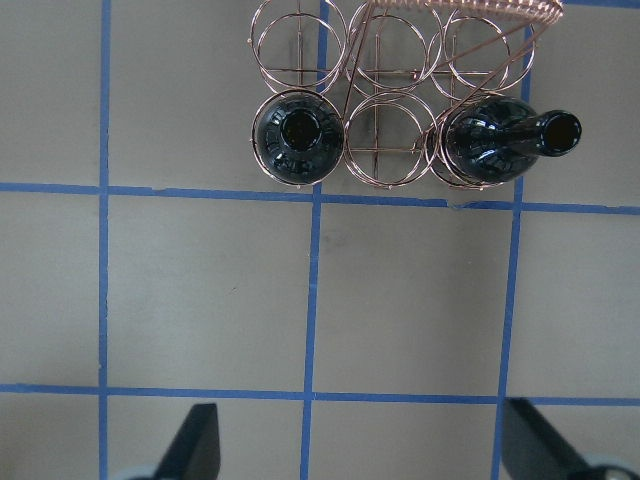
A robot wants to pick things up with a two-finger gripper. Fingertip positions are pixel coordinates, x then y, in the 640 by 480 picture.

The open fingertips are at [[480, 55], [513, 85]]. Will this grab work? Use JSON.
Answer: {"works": true}

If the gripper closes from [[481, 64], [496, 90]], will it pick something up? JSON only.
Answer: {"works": true}

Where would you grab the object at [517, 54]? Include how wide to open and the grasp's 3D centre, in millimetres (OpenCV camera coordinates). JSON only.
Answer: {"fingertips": [[488, 62], [503, 80]], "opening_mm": 27, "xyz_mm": [194, -188, 524]}

